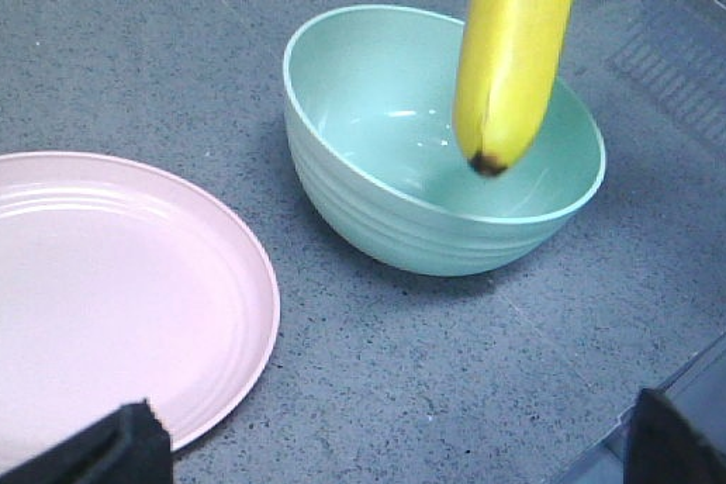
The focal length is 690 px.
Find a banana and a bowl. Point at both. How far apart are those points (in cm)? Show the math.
Banana: at (512, 38), depth ≈ 28.4 cm
Bowl: at (369, 69), depth ≈ 46.5 cm
Offset in the image plane ≈ 8.7 cm
Depth offset = 46.5 − 28.4 = 18.1 cm
Distance = √(offset in the image plane² + depth offset²) = √(8.7² + 18.1²) = 20.1 cm
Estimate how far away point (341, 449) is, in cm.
34.9
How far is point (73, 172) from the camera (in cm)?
38.5
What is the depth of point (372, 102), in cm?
47.8
